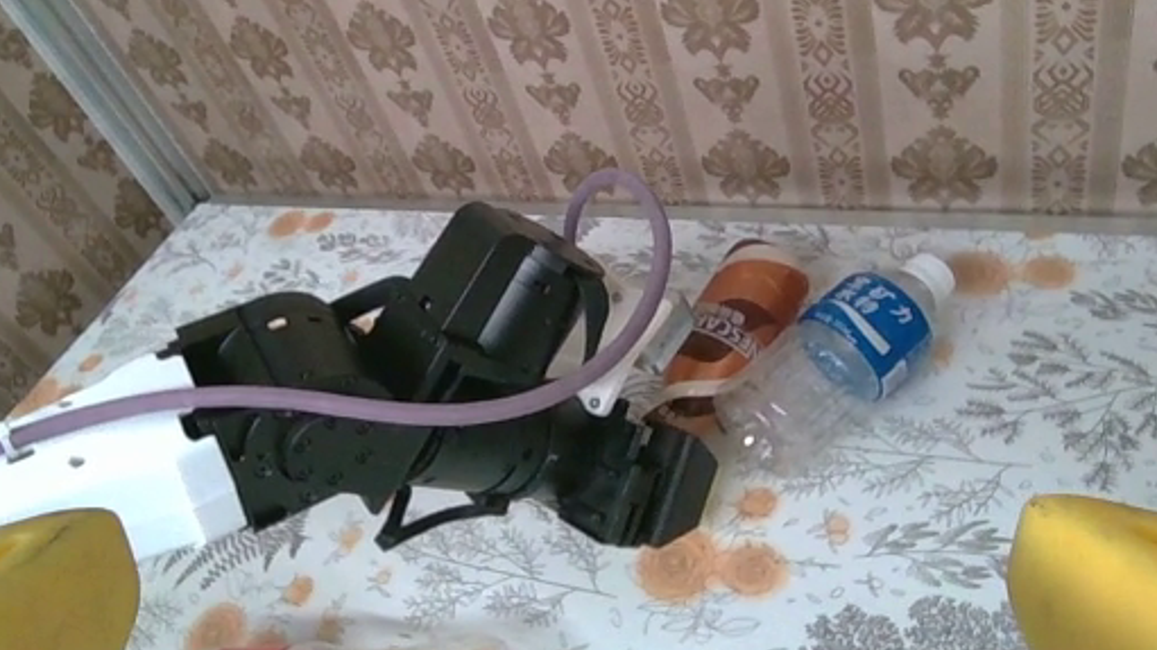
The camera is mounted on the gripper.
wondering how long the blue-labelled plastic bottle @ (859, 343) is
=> 17 cm.
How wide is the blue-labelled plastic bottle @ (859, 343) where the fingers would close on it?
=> 6 cm.
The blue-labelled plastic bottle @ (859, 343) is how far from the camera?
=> 49 cm.
